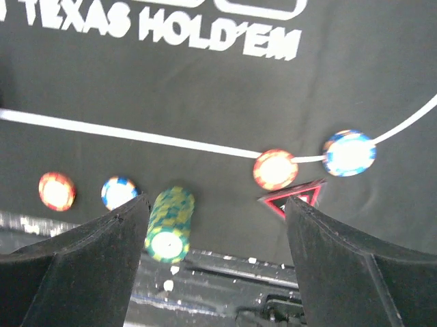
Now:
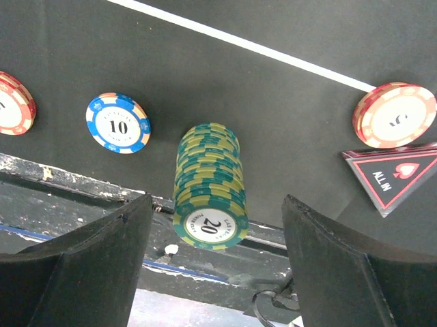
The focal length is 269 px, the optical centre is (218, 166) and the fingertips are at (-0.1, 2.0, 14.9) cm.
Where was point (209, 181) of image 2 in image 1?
[162, 219]
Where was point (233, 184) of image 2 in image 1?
[177, 219]
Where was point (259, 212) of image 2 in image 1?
[221, 245]
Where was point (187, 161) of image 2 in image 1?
[154, 211]
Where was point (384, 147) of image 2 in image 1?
[276, 188]
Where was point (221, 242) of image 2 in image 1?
[175, 257]
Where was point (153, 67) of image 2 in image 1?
[139, 161]
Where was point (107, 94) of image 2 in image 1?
[112, 177]
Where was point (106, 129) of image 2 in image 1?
[112, 198]
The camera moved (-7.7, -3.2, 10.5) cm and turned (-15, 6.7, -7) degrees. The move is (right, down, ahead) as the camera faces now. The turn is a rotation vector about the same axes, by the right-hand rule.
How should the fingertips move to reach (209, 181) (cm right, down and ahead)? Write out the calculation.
Same point in image 1: (162, 219)
Lens distortion: small
With the camera's turn undone = (162, 219) rotated by (15, -6.7, 7) degrees = (127, 139)
Shift in x = 127 - 209 = -82 px
Pixels from centre = 127 - 218 = -91 px
Depth = (focal length * move right - pixels from centre * move ahead) / shift = (269 * (-7.7) - (-91) * 10.5) / (-82) = (-2071.3 - (-955.5)) / (-82) = -1115.8 / (-82) = 13.6 cm
Right of the camera = (x - centre x) * depth / focal length = (209 - 218) * 13.6 / 269 = -0.5 cm
Down from the camera = (y - centre y) * depth / focal length = (181 - 166) * 13.6 / 269 = 0.8 cm
From the fingertips = (right, down, depth) - fingertips = (-0.5, 0.8, 13.6) - (-0.1, 2.0, 14.9) = (-0.4, -1.2, -1.3) cm
Between the fingers? no
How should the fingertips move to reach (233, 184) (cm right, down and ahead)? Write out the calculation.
Same point in image 1: (177, 219)
Lens distortion: small
With the camera's turn undone = (177, 219) rotated by (15, -6.7, 7) degrees = (143, 141)
Shift in x = 143 - 233 = -90 px
Pixels from centre = 143 - 218 = -75 px
Depth = (focal length * move right - pixels from centre * move ahead) / shift = (269 * (-7.7) - (-75) * 10.5) / (-90) = (-2071.3 - (-787.5)) / (-90) = -1283.8 / (-90) = 14.3 cm
Right of the camera = (x - centre x) * depth / focal length = (233 - 218) * 14.3 / 269 = 0.8 cm
Down from the camera = (y - centre y) * depth / focal length = (184 - 166) * 14.3 / 269 = 1.0 cm
From the fingertips = (right, down, depth) - fingertips = (0.8, 1.0, 14.3) - (-0.1, 2.0, 14.9) = (0.9, -1.0, -0.6) cm
Between the fingers? maybe
